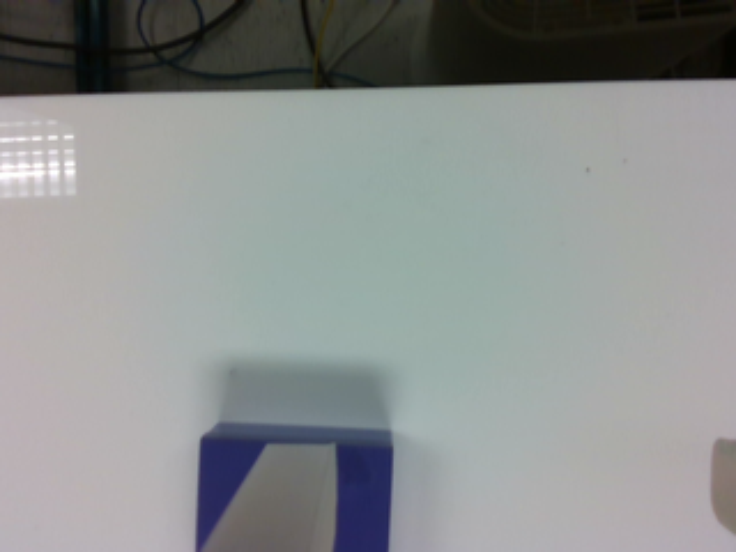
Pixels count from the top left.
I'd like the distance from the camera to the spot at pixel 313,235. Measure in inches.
Roughly 12.4 in from the viewpoint.
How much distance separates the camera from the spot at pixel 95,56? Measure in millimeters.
1247 mm.
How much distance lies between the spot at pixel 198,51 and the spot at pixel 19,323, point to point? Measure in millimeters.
1035 mm
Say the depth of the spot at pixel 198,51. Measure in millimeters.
I'd say 1254 mm.
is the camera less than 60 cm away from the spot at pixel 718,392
yes
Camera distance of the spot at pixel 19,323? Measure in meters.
Depth: 0.318 m.
